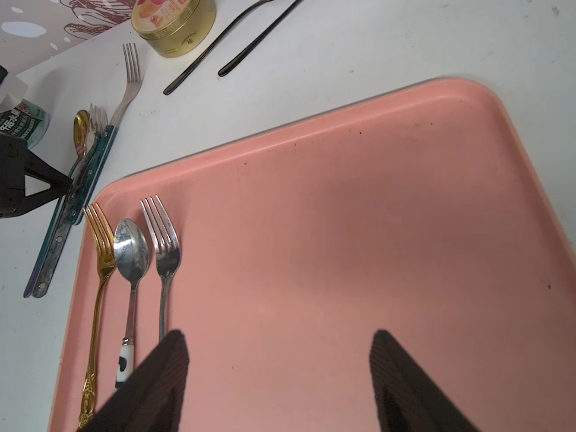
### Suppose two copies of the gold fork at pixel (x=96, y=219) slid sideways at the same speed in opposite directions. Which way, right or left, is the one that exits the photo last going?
Right

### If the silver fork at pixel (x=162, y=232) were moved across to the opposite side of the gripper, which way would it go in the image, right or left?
Right

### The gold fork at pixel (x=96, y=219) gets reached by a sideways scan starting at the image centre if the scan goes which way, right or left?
Left

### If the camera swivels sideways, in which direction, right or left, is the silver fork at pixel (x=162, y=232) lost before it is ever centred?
Right

